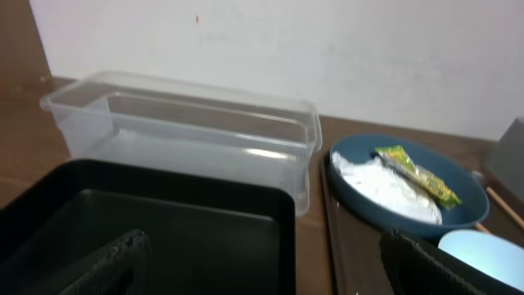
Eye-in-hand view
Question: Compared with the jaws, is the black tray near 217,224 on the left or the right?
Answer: left

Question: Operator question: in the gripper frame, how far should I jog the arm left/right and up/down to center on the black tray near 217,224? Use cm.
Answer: left by 5.4 cm, down by 14.2 cm

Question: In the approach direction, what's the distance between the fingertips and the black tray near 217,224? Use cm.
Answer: 16.7 cm

